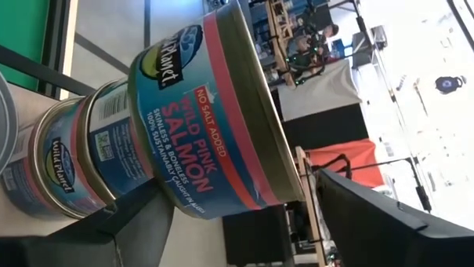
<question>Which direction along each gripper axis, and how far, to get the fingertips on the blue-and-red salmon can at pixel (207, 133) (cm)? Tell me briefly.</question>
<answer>1.8 centimeters to the left, 2.6 centimeters up and 1.0 centimeters back, gripper frame.</answer>
